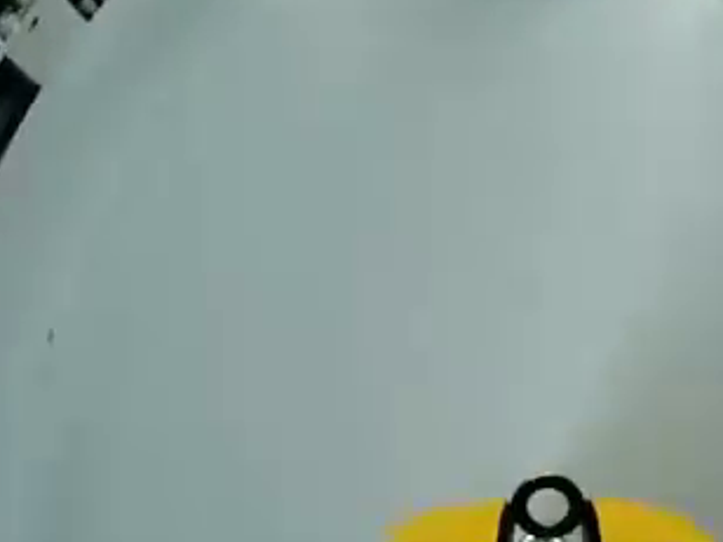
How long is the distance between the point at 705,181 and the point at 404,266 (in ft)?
0.484

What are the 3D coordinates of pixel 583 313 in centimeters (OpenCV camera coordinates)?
(9.1, 1.8, 19.0)

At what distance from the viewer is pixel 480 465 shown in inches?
7.42

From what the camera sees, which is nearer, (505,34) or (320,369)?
(320,369)

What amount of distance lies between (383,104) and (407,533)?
0.250 metres

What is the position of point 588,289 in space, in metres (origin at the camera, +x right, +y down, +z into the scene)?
(0.094, 0.008, 0.192)

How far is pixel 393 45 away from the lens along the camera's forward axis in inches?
12.15

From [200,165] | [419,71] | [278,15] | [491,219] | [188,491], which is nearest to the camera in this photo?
[491,219]

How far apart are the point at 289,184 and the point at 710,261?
232mm

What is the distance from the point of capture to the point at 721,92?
0.192m

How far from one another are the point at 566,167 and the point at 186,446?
0.844 ft

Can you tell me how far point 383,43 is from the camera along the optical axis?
314 millimetres

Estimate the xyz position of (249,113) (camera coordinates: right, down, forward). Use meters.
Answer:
(-0.088, -0.111, 0.349)

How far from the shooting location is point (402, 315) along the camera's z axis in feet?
0.753

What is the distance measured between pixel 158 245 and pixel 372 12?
225mm

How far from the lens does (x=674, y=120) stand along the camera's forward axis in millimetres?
199

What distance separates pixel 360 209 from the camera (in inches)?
10.40

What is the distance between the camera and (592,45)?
23.8 cm

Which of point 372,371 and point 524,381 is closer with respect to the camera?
point 524,381

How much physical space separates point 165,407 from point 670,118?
327 mm

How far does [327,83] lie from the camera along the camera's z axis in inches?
12.66

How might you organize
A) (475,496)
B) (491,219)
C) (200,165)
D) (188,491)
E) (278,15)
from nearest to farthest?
1. (475,496)
2. (491,219)
3. (188,491)
4. (200,165)
5. (278,15)

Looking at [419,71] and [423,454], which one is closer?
[423,454]
